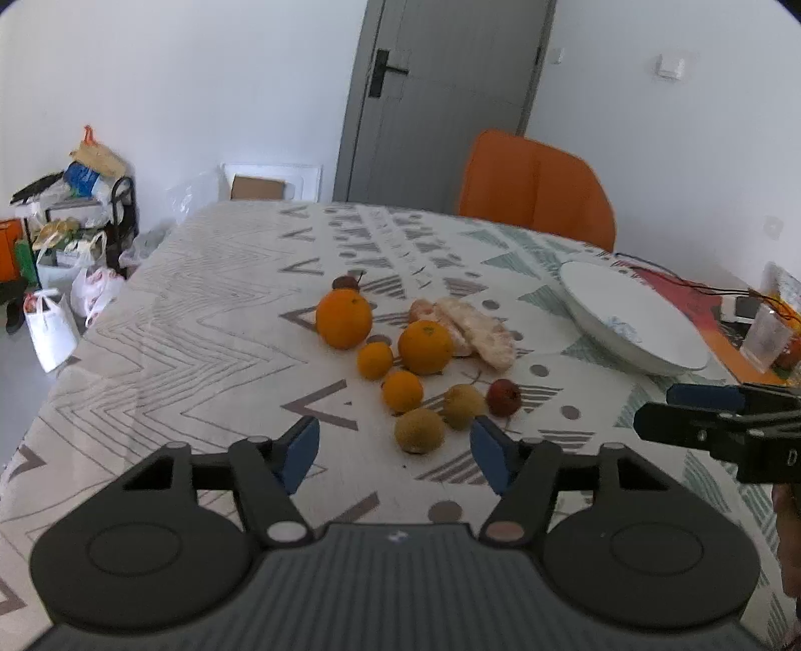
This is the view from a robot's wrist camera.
Operator: To pick up the yellow-green fruit near 421,428, how wide is it across?
a) 0.5 inches
b) 2.3 inches
c) 1.1 inches
d) 0.3 inches
Robot: c)
Operator: How far is the white bowl from me, looking through this camera?
a) 26.3 inches
b) 43.5 inches
c) 15.9 inches
Robot: c)
Operator: Please report the distance between the lens and the yellow-green fruit near 421,428.
a) 7.9 inches
b) 16.1 inches
c) 3.8 inches
Robot: a)
Operator: Give me the depth of the patterned cloth.
a) 9.1 inches
b) 5.5 inches
Robot: a)
Operator: If I drew a straight line from the patterned cloth near 207,353 to the white bowl near 621,313, how long would it be?
a) 17.5 inches
b) 31.9 inches
Robot: a)
